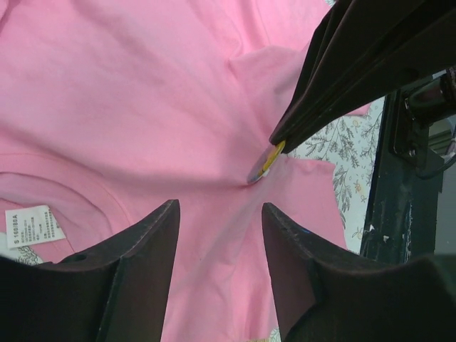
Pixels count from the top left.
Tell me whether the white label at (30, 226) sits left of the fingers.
yes
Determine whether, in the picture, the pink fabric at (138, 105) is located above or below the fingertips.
above
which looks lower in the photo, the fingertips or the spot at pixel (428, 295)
the spot at pixel (428, 295)
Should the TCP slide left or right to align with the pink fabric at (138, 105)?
left
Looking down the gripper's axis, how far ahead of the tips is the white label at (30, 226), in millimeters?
31
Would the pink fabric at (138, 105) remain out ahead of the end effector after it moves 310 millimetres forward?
no
